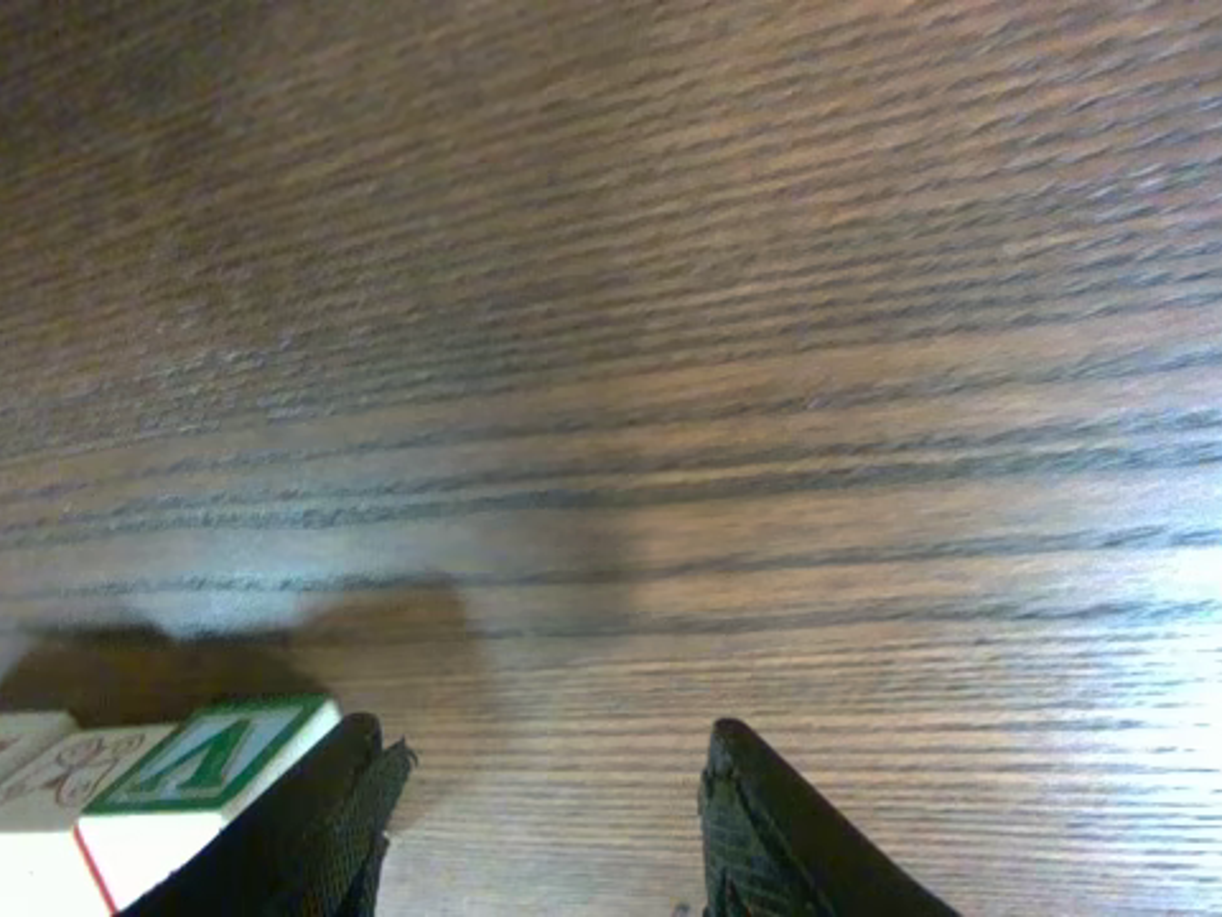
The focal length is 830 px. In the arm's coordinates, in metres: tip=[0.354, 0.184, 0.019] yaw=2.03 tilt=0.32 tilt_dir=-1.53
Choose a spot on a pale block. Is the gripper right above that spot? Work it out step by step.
Pale block: pixel (159, 813)
Going straight down, the gripper lands at: (596, 641)
Gap right in the picture ≈ -0.057 m
Gap up in the picture ≈ -0.022 m
Picture right, in the arm's axes = (cos(yaw), sin(yaw)) = (cos(2.03), sin(2.03)) = (-0.443, 0.896)
Picture up, in the arm's axes = (-sin(yaw), cos(yaw)) = (-0.896, -0.443)
Move = gap right × picture right + gap up × picture up = -0.057 × (-0.443, 0.896) + (-0.022) × (-0.896, -0.443) = (0.045, -0.041) m
New position = tip + move = (0.354, 0.184) + (0.045, -0.041) = (0.399, 0.143) m
Distance to move = √(0.045² + (-0.041)²) = 0.061 m
Lined up (within 0.02 m)? 0.061 ≥ 0.02, so no
